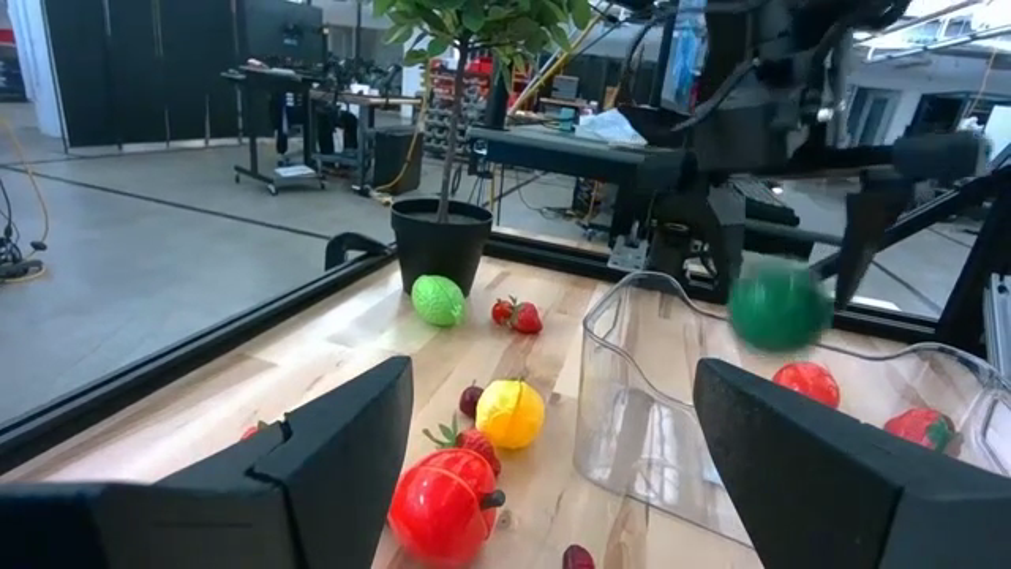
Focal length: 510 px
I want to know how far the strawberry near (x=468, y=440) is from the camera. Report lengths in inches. The strawberry near (x=468, y=440) is at a depth of 12.7 in.
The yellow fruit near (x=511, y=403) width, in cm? The width of the yellow fruit near (x=511, y=403) is 4.9 cm.
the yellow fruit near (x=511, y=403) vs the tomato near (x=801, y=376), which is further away Between the yellow fruit near (x=511, y=403) and the tomato near (x=801, y=376), the more distant from the lens is the tomato.
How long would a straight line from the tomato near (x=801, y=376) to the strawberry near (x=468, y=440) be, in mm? The real-world distance between the tomato near (x=801, y=376) and the strawberry near (x=468, y=440) is approximately 289 mm.
